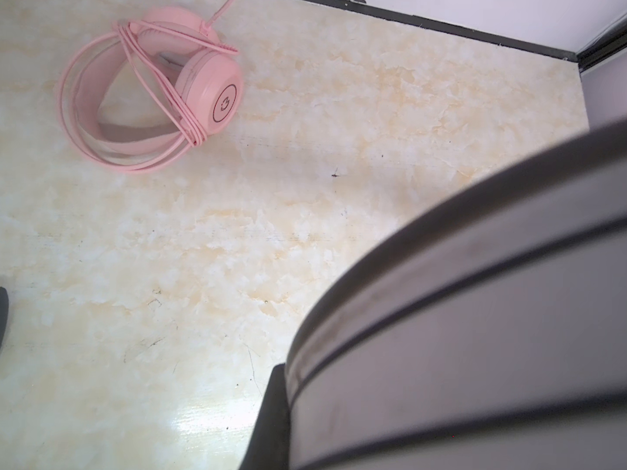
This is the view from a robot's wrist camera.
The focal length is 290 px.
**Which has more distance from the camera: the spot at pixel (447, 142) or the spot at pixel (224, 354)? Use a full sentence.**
Given the spot at pixel (224, 354) and the spot at pixel (447, 142), the farther one from the lens is the spot at pixel (447, 142).

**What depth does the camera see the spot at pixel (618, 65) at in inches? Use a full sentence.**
Along the camera's viewing axis, the spot at pixel (618, 65) is 25.5 inches out.

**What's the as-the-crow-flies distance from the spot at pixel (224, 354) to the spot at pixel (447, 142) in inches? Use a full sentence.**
Between the spot at pixel (224, 354) and the spot at pixel (447, 142), the distance is 19.3 inches.

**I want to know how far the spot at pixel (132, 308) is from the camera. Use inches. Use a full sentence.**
Relative to the camera, the spot at pixel (132, 308) sits at a depth of 14.3 inches.

